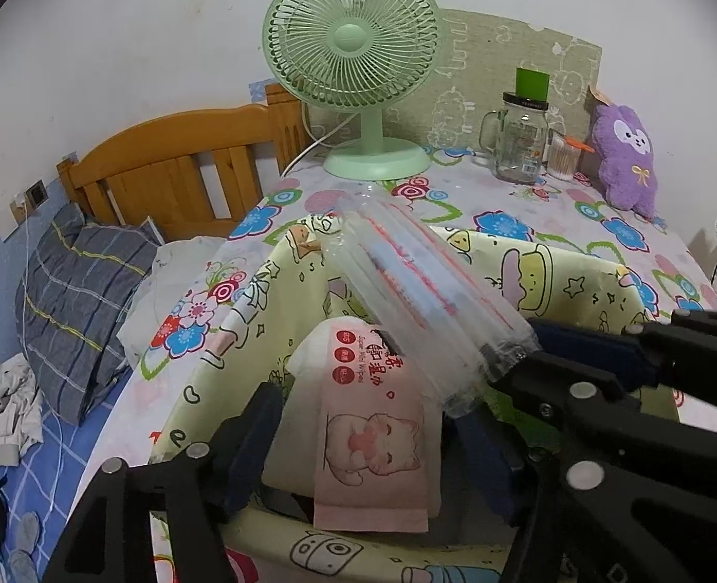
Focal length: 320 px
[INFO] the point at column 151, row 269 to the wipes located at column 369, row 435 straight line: 30.0 inches
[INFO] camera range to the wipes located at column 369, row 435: 4.3 inches
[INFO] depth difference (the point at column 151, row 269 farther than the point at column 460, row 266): 20.9 inches
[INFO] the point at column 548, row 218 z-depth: 14.1 inches
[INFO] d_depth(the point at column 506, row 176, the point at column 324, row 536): 14.4 inches
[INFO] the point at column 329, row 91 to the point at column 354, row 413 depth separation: 8.5 inches
